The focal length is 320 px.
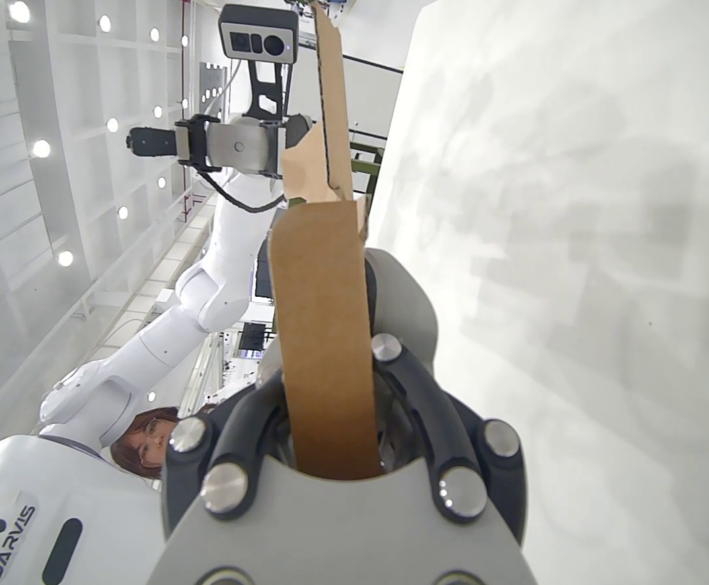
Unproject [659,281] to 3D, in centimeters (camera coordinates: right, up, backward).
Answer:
(14.7, 0.5, -13.9)

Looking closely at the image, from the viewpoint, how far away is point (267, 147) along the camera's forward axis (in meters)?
0.27

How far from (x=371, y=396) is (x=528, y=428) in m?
0.19

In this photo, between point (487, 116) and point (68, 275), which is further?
point (68, 275)

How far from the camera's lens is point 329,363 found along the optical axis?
0.09 meters

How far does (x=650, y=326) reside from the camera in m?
0.14

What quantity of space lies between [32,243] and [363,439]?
18.605 feet

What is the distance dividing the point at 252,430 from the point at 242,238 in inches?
16.60

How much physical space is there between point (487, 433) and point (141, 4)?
7.01 m

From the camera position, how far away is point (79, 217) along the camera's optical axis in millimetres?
4314

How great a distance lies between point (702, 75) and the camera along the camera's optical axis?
0.380ft

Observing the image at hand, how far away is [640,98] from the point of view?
0.14 metres

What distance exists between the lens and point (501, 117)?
260 mm

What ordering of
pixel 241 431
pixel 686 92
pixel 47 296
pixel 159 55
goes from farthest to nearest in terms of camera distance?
pixel 159 55 → pixel 47 296 → pixel 686 92 → pixel 241 431

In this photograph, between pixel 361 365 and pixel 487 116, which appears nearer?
pixel 361 365

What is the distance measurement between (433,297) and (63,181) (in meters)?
5.61

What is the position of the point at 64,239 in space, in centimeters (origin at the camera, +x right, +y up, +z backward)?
(-412.9, 74.1, -433.3)

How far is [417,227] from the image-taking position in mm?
426

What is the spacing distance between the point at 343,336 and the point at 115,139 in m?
6.28

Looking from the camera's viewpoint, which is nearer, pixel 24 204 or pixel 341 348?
pixel 341 348

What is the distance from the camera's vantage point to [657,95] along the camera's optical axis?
0.447 ft

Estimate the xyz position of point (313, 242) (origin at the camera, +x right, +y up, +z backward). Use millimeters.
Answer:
(-10, 13, -80)

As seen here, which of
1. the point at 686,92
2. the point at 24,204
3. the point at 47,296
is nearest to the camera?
the point at 686,92
